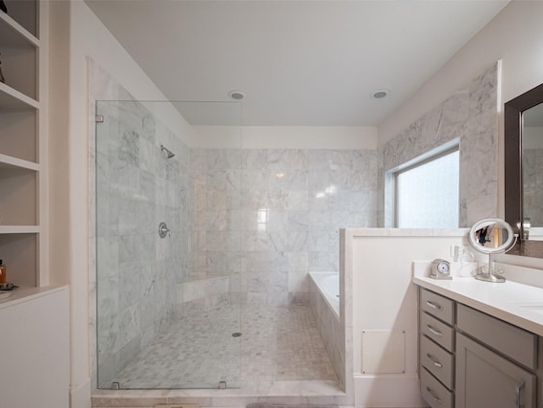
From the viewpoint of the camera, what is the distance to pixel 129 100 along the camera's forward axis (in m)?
1.89

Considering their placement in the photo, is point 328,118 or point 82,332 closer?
point 82,332

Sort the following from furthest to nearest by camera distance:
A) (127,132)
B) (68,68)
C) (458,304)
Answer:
(127,132), (68,68), (458,304)

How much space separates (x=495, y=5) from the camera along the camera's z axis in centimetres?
145

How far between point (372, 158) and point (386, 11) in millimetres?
2187

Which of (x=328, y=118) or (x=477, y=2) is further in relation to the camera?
(x=328, y=118)

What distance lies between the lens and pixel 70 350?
4.58 ft

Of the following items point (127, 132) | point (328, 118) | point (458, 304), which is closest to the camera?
point (458, 304)

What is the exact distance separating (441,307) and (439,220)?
142 cm

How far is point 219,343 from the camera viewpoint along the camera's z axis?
1835 mm

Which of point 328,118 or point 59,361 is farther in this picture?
point 328,118

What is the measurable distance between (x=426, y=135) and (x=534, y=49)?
3.39 ft

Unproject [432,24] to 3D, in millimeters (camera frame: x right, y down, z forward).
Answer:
(1098, -1219, 1606)

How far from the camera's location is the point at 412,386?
153cm

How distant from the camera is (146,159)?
1.93 meters

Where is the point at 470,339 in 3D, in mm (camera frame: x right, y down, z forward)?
(936, 635, 1103)

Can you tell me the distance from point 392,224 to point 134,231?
10.2ft

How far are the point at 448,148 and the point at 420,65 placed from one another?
786mm

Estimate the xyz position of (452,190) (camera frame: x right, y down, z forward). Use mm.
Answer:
(1686, -124, 2189)

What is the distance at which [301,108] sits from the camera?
2938mm

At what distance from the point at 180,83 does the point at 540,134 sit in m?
2.75

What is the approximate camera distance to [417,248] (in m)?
1.57

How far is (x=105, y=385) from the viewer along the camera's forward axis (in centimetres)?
162
